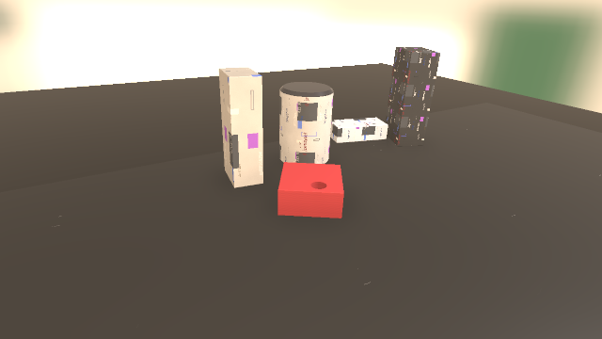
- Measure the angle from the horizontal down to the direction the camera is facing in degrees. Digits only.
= 25
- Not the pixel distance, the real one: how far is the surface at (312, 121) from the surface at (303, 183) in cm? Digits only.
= 11.1
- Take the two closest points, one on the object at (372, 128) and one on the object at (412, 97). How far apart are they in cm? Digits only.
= 0.7
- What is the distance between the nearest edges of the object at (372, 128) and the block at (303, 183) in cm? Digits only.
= 15.8
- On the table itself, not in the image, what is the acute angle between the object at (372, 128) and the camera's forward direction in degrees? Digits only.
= 72
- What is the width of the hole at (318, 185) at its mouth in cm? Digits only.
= 1.8
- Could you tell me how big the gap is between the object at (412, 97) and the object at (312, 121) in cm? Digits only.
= 13.4
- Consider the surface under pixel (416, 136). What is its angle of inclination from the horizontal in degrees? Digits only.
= 90
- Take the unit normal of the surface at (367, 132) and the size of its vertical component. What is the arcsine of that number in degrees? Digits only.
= 0
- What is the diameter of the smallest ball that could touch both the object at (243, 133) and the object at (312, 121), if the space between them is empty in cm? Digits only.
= 4.4
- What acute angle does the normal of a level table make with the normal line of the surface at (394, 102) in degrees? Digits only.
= 90
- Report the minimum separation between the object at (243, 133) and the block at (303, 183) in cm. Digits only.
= 2.6
